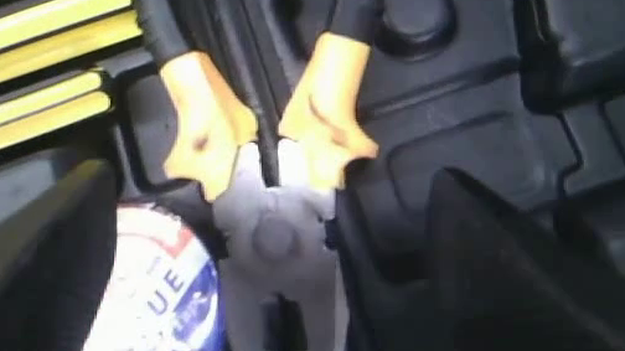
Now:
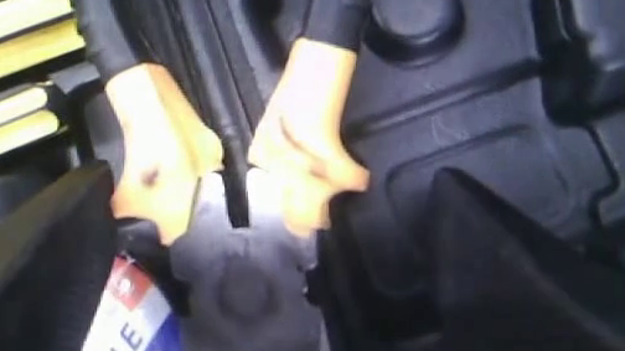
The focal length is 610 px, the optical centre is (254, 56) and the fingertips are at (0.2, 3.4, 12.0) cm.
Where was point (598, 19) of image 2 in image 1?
[568, 25]
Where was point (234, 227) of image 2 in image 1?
[267, 186]
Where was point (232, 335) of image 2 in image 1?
[263, 273]
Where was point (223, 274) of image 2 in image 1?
[257, 224]
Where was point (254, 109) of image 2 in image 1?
[281, 93]
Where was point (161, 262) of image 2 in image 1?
[205, 215]
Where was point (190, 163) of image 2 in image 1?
[232, 133]
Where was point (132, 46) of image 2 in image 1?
[184, 37]
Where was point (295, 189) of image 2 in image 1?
[318, 156]
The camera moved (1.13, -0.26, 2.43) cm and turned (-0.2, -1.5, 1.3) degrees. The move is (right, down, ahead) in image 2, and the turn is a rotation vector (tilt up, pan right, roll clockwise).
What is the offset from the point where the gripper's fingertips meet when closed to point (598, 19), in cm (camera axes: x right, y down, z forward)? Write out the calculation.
Same point in image 1: (568, 25)
Lens distortion: small
Without the rotation = (568, 25) rotated by (0.2, 1.5, -1.3) degrees = (588, 15)
Shift in x = 588 - 598 = -10 px
Pixels from centre = 588 - 254 = 334 px
Depth = (focal length × move right - pixels from centre × move ahead) / shift = (610 × 1.13 - 334 × 2.43) / (-10) = (689.3 - 811.62) / (-10) = -122.32 / (-10) = 12.2 cm
Right of the camera = (x - centre x) × depth / focal length = (598 - 254) × 12.2 / 610 = 6.9 cm
Down from the camera = (y - centre y) × depth / focal length = (19 - 56) × 12.2 / 610 = -0.7 cm
From the fingertips = (right, down, depth) - fingertips = (6.9, -0.7, 12.2) - (0.2, 3.4, 12.0) = (6.7, -4.1, 0.2) cm
Between the fingers? no
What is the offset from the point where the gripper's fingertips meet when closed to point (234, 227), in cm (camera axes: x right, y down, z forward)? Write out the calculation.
Same point in image 1: (267, 186)
Lens distortion: small
Without the rotation = (267, 186) rotated by (0.2, 1.5, -1.3) degrees = (286, 183)
Shift in x = 286 - 234 = 52 px
Pixels from centre = 286 - 254 = 32 px
Depth = (focal length × move right - pixels from centre × move ahead) / shift = (610 × 1.13 - 32 × 2.43) / 52 = (689.3 - 77.76) / 52 = 611.54 / 52 = 11.8 cm
Right of the camera = (x - centre x) × depth / focal length = (234 - 254) × 11.8 / 610 = -0.4 cm
Down from the camera = (y - centre y) × depth / focal length = (227 - 56) × 11.8 / 610 = 3.3 cm
From the fingertips = (right, down, depth) - fingertips = (-0.4, 3.3, 11.8) - (0.2, 3.4, 12.0) = (-0.6, -0.1, -0.2) cm
Between the fingers? yes
